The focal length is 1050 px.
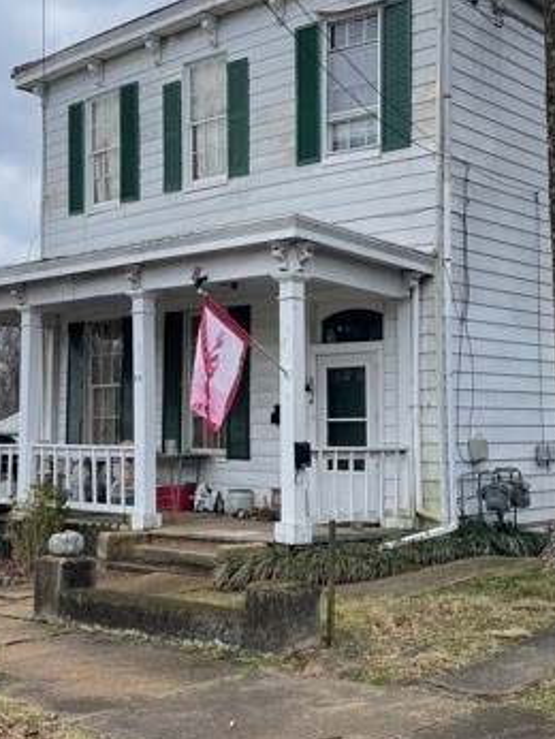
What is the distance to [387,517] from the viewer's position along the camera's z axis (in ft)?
36.6

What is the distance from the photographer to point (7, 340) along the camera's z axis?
1710 inches

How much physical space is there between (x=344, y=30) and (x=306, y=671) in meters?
8.38

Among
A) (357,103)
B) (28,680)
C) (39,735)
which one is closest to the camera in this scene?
(39,735)

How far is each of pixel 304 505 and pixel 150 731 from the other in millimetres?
4880

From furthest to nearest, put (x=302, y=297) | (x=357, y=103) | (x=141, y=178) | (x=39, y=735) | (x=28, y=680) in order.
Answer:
(x=141, y=178)
(x=357, y=103)
(x=302, y=297)
(x=28, y=680)
(x=39, y=735)

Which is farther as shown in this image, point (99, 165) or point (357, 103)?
point (99, 165)

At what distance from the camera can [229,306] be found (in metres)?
13.1

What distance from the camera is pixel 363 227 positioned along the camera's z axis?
469 inches

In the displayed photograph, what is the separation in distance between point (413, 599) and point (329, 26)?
719cm

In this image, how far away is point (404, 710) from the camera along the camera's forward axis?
5.43m

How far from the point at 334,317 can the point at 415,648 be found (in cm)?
597

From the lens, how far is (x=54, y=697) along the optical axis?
19.5ft

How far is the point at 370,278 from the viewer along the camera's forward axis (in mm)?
10943

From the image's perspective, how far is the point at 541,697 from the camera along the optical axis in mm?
5542

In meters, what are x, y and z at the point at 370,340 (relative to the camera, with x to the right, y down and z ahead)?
(1.05, -0.33, 11.89)

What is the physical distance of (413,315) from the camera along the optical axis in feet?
37.2

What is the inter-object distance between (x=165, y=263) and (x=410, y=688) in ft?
21.1

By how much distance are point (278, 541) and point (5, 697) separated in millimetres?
4285

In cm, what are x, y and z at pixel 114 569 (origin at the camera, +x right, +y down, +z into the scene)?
(-162, 198, 1049)

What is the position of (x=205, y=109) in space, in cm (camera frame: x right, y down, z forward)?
(-94, -340, 1382)

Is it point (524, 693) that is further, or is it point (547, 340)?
point (547, 340)

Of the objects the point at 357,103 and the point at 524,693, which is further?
the point at 357,103
